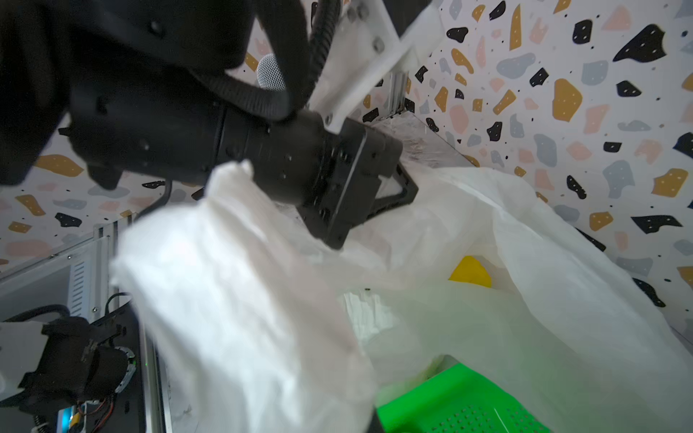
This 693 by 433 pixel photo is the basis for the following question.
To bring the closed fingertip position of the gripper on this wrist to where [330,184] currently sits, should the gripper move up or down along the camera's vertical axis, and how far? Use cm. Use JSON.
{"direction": "up", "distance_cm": 6.6}

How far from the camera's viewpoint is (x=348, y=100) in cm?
12.6

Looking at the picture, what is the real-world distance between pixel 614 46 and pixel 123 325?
82.8cm

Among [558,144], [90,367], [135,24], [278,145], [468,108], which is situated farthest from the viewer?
[468,108]

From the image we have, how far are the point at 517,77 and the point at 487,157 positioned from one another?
0.514 feet

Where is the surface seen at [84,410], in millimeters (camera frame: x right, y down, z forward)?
(-370, 262, 348)

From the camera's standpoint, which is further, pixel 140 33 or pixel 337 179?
pixel 337 179

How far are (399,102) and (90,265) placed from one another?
32.29 inches

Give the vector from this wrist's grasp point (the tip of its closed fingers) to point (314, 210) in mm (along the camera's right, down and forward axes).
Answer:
(-17, -53, 47)

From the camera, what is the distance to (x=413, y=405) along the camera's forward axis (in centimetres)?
30.6

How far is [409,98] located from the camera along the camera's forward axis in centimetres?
68.2

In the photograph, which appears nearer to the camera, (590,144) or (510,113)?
(590,144)

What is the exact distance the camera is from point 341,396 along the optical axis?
61 millimetres

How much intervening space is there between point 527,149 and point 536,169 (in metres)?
0.040

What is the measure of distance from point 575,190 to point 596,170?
0.045 m

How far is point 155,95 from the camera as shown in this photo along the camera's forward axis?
0.095 meters

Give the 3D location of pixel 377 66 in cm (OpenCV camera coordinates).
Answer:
(2.0, -7.4, 13.0)

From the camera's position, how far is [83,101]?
0.285 ft

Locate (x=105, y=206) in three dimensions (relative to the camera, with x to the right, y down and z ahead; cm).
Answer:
(-50.4, -1.7, 51.6)

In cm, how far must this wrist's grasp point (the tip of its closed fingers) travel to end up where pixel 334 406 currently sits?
3.7

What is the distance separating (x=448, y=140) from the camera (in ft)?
2.034

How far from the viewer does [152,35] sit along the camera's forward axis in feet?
0.236

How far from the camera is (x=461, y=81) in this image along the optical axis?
524mm

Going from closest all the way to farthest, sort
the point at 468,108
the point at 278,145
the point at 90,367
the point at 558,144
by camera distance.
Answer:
the point at 278,145, the point at 90,367, the point at 558,144, the point at 468,108

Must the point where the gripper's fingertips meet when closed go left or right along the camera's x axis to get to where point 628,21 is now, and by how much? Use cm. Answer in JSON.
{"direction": "right", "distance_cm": 35.4}

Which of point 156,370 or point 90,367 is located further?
point 156,370

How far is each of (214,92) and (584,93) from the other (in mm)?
502
